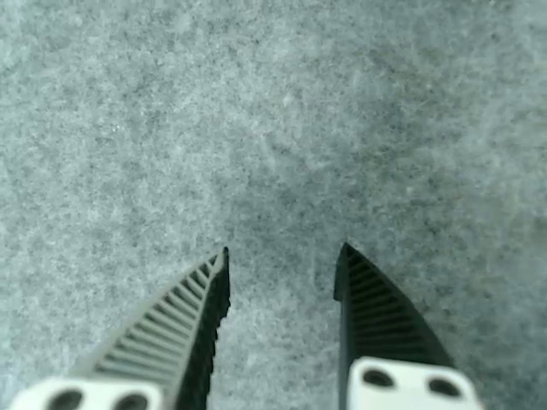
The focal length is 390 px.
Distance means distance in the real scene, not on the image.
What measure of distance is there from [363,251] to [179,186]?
0.06 meters

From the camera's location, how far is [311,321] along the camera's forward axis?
127 millimetres

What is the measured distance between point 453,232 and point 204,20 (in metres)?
0.10

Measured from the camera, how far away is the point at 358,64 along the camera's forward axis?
123 millimetres

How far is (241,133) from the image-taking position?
12.6 cm

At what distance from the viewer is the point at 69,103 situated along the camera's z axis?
0.430ft

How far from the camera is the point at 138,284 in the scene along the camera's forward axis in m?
0.13

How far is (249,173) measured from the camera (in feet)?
0.42

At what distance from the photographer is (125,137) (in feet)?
0.43

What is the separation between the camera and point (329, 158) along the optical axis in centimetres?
12.4

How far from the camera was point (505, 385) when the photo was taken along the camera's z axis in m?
0.12

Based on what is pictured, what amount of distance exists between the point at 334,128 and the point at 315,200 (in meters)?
0.02

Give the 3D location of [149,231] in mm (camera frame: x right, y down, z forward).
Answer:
(-41, 8, 131)

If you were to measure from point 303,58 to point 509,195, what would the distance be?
77 mm

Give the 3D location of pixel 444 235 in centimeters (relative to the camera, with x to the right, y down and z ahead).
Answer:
(5.5, 0.9, 12.3)

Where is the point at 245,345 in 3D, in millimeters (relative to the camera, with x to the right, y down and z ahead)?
(-8, 47, 129)

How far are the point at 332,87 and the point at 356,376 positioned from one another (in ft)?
0.28

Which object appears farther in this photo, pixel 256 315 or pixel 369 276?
pixel 256 315

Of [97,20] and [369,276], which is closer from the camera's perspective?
[369,276]

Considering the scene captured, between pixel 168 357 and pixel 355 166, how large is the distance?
7.8 centimetres
